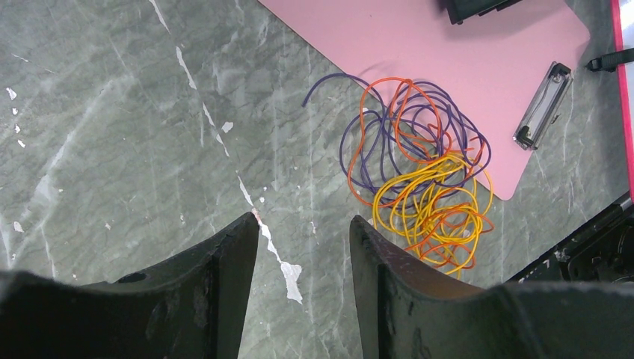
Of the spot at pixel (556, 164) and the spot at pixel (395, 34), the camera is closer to the spot at pixel (395, 34).
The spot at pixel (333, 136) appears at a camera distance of 264 mm.
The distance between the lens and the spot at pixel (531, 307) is 32 mm.
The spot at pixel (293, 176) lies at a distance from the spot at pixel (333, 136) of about 47 mm.
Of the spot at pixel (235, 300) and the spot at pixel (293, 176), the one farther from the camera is the spot at pixel (293, 176).
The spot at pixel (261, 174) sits 248 mm from the camera.
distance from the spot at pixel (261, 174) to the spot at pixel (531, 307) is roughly 225 mm
